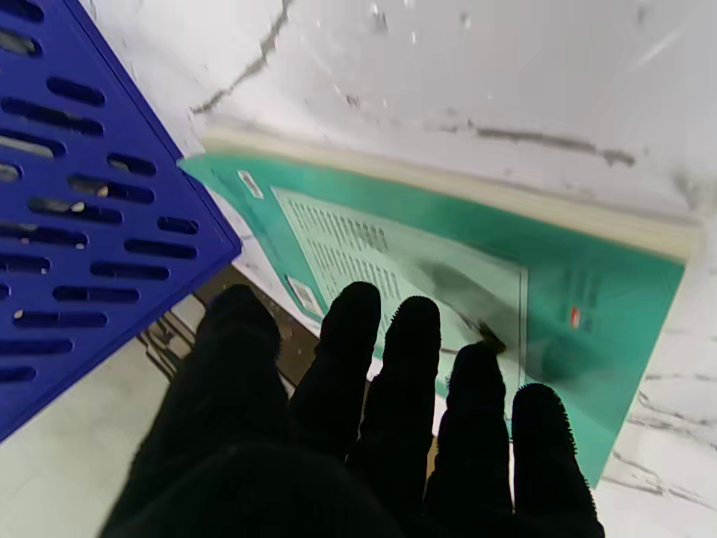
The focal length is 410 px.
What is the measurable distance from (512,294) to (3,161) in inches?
10.54

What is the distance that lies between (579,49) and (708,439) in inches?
4.94

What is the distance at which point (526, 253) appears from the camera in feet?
0.389

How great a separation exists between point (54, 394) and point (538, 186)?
0.298 metres

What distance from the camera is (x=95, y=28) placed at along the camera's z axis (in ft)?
0.787

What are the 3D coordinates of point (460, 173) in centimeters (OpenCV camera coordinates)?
(3.1, -2.9, 12.3)

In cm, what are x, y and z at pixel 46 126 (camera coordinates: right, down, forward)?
(-17.3, -7.9, 23.8)

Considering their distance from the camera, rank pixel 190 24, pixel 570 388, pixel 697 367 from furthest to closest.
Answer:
pixel 190 24 > pixel 570 388 > pixel 697 367

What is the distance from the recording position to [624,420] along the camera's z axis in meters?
0.138

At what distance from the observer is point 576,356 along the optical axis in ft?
0.432

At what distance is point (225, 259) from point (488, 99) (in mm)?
250

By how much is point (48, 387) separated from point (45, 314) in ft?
0.151

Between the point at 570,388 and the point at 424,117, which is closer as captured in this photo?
the point at 424,117

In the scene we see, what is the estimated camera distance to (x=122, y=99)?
256 mm

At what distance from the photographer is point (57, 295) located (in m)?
0.254

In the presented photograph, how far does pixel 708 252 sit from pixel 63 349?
0.318 metres

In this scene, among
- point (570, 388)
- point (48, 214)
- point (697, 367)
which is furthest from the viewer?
point (48, 214)

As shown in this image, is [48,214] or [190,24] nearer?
[190,24]

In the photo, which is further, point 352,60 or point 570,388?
point 570,388

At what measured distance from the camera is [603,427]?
5.79 inches

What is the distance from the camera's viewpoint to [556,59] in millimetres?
84

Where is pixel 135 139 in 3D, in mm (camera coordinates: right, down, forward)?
(-137, -80, 264)

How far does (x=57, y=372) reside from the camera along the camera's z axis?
0.260 meters
